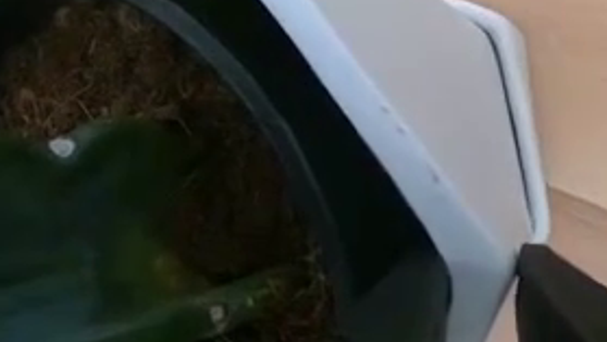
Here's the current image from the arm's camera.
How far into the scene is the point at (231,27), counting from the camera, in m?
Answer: 0.110 m
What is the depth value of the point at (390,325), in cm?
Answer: 7.6 cm
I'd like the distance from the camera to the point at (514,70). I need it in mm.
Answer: 214 mm
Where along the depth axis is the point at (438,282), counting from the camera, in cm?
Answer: 9.0 cm
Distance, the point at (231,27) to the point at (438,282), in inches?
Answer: 2.0 in
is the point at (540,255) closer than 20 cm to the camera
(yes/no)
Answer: Yes
